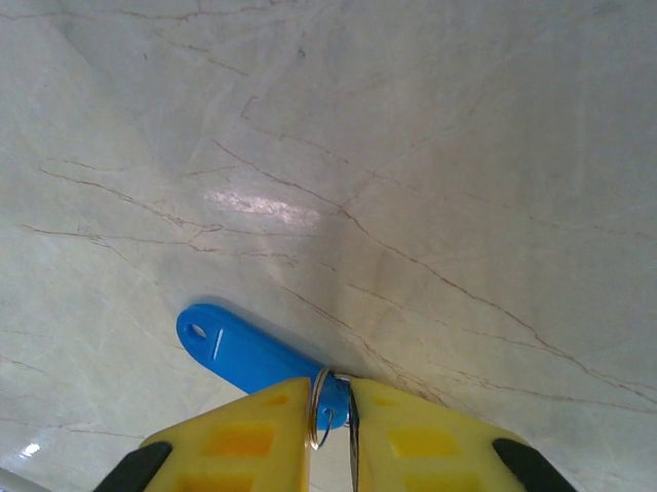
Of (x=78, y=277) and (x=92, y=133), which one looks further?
(x=78, y=277)

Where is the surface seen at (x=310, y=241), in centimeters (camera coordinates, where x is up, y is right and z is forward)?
(0.1, -0.3, 8.1)

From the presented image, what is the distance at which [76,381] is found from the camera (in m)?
0.137

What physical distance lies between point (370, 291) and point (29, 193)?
0.291 feet

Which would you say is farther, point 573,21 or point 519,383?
point 519,383

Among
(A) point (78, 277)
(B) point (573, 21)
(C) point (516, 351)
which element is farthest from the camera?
(A) point (78, 277)

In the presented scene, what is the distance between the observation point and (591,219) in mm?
63

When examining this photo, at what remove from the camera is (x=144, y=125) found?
0.081 m

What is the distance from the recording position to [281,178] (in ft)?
0.251

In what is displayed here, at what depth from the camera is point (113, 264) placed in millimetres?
103

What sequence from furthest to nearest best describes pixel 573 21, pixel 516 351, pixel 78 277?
pixel 78 277 > pixel 516 351 > pixel 573 21

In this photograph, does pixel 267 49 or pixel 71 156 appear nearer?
pixel 267 49

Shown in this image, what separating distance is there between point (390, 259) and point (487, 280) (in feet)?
0.058

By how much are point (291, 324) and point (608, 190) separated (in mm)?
66

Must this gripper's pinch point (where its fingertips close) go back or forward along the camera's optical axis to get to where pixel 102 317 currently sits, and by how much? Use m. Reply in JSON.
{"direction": "forward", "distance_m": 0.022}

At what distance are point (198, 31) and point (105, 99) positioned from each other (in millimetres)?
27

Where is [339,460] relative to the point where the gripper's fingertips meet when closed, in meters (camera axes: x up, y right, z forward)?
(-0.024, 0.003, 0.019)

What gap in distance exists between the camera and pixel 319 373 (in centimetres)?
9.4

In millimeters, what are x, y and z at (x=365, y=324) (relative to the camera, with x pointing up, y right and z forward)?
(-17, 9, 87)

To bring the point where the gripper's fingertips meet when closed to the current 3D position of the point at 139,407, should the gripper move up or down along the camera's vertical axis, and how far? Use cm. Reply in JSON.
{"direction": "down", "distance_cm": 1.8}

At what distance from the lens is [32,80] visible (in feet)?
0.277

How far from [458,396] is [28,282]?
0.405 feet

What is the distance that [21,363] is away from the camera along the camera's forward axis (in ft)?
0.470

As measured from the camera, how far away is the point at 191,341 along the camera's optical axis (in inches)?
4.11

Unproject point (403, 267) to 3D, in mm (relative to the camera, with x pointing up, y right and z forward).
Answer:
(-4, 15, 77)

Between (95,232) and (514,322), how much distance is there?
97 millimetres

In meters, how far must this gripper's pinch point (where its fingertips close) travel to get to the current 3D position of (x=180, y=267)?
0.047
